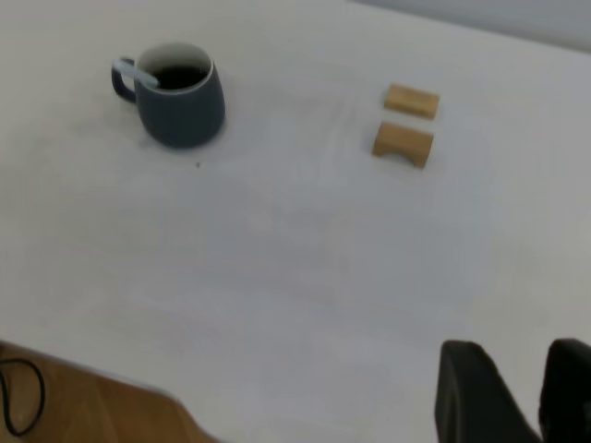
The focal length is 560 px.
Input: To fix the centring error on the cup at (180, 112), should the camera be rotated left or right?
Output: left
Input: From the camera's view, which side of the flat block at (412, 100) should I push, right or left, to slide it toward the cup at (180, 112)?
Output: right
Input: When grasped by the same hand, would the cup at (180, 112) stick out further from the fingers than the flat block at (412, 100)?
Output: yes
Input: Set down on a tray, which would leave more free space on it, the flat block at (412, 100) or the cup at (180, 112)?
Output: the flat block
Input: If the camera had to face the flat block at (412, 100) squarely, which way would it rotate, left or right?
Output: right
